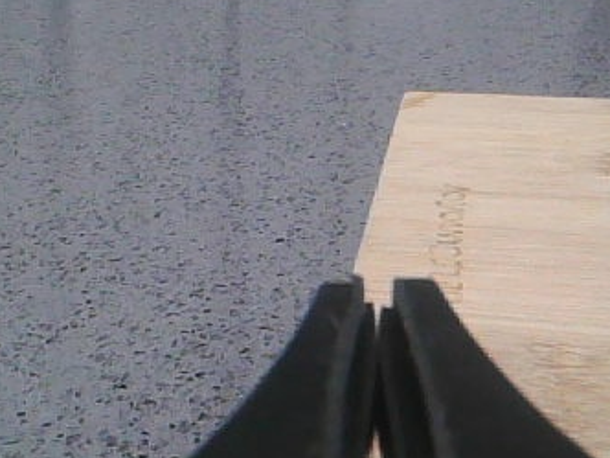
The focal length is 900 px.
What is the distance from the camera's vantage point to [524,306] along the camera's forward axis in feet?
0.786

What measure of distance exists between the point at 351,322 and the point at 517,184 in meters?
0.204

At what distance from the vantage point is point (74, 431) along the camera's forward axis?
23.3 centimetres

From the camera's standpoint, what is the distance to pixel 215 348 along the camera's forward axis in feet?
0.847

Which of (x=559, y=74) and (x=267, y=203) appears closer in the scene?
(x=267, y=203)

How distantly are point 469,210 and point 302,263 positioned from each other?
0.056 m

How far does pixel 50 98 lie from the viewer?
43.5 centimetres

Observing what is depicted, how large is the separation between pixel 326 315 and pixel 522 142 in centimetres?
23.6

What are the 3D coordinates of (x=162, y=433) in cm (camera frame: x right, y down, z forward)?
(-3.4, 4.9, 23.1)

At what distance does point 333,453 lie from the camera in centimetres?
7.9

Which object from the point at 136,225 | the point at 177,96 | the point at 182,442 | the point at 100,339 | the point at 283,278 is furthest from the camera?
the point at 177,96

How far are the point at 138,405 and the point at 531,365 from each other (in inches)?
3.91

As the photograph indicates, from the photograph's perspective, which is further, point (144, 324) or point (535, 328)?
point (144, 324)

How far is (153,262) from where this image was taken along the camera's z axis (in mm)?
299

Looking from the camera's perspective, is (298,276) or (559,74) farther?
(559,74)

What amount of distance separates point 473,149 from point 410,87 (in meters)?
0.110

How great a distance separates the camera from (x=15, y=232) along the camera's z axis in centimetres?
32.3

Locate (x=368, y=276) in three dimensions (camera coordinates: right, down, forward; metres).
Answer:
(0.018, 0.013, 0.257)

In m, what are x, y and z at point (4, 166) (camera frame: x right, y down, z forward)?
(-0.119, -0.025, 0.369)

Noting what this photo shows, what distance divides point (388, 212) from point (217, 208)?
7.2 centimetres

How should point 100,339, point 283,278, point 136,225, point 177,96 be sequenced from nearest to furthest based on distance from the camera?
1. point 100,339
2. point 283,278
3. point 136,225
4. point 177,96

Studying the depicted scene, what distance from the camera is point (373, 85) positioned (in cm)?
43.2

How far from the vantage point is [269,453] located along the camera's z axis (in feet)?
0.258
